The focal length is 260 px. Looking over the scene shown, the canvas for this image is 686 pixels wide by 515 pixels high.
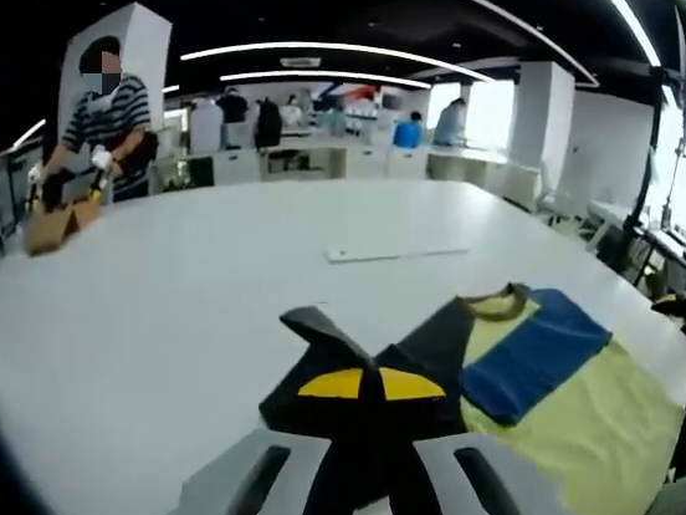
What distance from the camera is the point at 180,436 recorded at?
0.178 metres

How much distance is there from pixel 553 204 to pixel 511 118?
2259mm

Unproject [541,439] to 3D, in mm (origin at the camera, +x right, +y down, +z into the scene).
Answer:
(191, 184, 157)

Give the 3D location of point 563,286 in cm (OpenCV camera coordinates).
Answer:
(43.3, 5.9, 38.4)

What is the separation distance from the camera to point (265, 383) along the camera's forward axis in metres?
0.242

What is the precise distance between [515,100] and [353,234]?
5013 mm

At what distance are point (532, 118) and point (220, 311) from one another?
4.377 meters

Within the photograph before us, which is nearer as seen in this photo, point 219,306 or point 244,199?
point 219,306

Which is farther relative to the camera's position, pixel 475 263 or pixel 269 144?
pixel 269 144

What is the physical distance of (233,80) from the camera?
4.573m

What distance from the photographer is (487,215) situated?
2.324ft

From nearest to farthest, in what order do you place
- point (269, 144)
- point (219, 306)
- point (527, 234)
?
point (219, 306) < point (527, 234) < point (269, 144)

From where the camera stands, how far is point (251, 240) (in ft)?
1.714

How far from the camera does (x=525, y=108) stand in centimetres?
284.2

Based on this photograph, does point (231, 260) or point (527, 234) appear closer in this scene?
point (231, 260)

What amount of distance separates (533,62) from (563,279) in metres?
4.304

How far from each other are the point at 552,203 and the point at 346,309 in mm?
3369

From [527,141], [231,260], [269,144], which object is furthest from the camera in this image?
[527,141]

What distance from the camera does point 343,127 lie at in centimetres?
518.5

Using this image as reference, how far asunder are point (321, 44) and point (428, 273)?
481.0 cm

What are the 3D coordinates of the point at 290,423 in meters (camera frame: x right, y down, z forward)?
(-0.019, 0.055, 0.074)

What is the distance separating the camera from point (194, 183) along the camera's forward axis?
221.5cm

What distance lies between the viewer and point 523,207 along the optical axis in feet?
9.548
